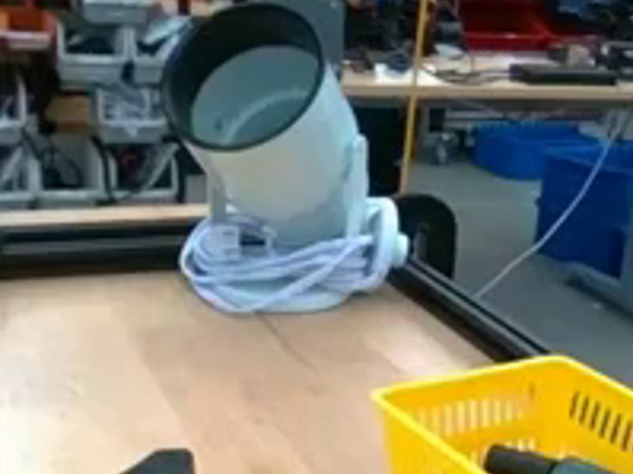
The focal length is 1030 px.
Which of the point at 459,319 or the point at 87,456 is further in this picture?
the point at 459,319

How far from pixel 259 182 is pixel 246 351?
10.9 cm

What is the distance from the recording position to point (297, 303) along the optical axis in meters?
0.685

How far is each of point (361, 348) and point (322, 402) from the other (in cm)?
8.5

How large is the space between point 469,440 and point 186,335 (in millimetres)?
233

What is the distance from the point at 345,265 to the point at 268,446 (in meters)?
0.211

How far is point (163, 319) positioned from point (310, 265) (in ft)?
0.335

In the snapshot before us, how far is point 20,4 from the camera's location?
2263 millimetres

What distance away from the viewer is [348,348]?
2.076 ft

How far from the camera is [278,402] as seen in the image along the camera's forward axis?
552mm

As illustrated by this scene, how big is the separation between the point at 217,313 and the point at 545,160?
2.943 metres

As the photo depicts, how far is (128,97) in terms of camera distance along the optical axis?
226.1cm

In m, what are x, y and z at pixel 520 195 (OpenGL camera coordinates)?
(0.783, 0.153, -3.965)

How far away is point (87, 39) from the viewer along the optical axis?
2.257 metres

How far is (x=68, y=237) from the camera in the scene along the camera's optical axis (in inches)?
30.61

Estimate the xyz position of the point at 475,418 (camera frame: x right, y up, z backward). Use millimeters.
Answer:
(73, -83, -464)

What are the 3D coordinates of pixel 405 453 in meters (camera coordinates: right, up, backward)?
(0.037, -0.090, -0.420)

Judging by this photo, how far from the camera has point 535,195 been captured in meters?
3.956

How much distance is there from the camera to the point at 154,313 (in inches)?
26.46
